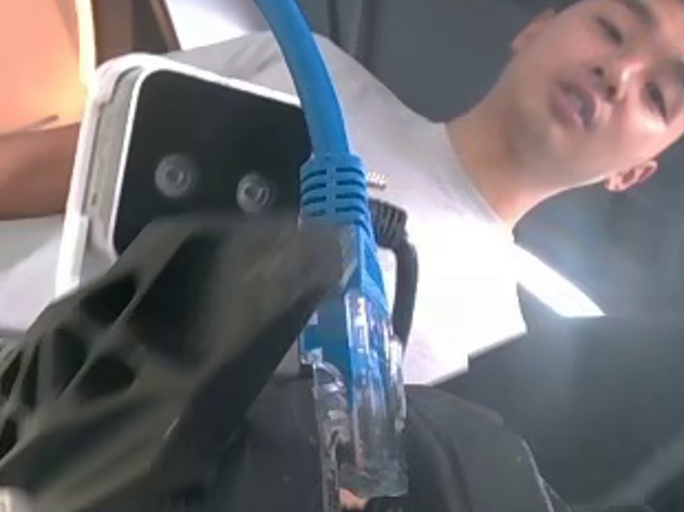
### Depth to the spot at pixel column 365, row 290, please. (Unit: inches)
3.7

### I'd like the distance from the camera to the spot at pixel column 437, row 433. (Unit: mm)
82

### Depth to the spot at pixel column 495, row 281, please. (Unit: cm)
83.8

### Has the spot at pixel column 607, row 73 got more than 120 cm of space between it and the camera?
no

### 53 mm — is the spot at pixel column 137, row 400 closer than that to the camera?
no

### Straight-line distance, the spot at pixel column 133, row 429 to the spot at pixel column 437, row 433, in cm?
2.9

